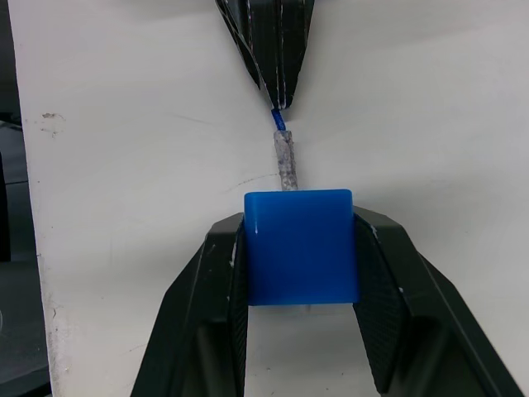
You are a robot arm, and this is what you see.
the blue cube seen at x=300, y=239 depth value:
8.1 centimeters.
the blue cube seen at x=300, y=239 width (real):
2.7 centimeters.
